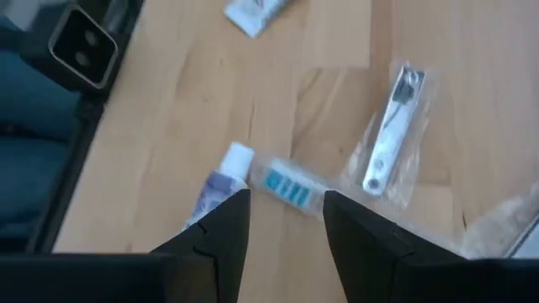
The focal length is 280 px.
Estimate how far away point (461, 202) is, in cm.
14.8
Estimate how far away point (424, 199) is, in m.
0.152
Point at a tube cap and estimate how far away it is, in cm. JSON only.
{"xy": [234, 167], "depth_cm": 16.2}
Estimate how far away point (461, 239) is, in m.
0.142
